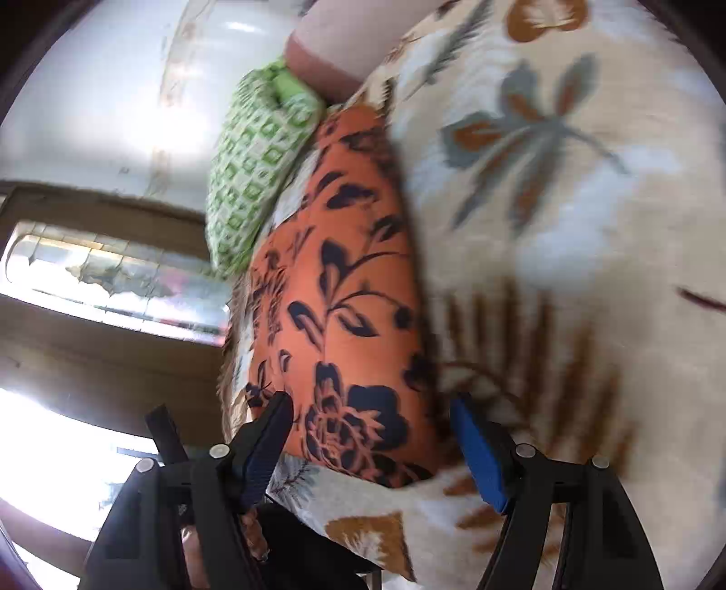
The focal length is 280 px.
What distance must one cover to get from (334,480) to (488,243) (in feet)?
0.652

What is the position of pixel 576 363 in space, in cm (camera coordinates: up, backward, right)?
(-1.7, -8.3, 7.8)

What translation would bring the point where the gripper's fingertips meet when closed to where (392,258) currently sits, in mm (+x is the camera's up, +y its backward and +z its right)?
(68, -14, 12)

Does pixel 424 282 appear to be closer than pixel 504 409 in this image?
No

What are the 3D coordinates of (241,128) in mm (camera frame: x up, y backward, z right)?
(392, -429, -258)

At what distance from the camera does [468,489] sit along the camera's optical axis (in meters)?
0.106

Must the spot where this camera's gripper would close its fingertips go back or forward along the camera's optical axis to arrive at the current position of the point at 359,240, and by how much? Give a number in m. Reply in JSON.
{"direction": "forward", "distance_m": 0.023}

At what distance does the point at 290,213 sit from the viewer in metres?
0.467

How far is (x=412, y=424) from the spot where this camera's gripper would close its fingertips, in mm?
26

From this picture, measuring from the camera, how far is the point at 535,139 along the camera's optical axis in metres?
0.108

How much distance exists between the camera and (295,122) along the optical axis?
0.410m

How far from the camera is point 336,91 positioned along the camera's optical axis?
43.6cm

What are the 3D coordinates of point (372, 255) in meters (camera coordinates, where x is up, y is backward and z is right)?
(0.034, -0.146, 0.002)

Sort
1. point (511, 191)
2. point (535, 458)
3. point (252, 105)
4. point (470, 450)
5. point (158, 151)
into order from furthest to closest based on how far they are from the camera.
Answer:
point (158, 151) > point (252, 105) > point (511, 191) > point (470, 450) > point (535, 458)

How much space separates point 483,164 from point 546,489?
0.163 metres

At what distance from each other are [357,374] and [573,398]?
9.4cm

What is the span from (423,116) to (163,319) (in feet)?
3.774

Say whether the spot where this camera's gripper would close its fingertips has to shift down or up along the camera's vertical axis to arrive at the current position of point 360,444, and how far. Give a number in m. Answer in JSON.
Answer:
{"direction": "down", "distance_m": 0.021}

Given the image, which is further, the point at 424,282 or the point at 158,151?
the point at 158,151

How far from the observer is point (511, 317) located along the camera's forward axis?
11.1cm

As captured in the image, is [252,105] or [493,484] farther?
[252,105]

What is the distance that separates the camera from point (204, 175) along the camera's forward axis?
0.974 meters

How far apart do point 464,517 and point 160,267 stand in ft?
4.249

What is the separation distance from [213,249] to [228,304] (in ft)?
1.719

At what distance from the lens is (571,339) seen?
86mm

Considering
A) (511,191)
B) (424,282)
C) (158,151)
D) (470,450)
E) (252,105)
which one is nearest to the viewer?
(470,450)

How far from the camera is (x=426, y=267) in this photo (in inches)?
6.35
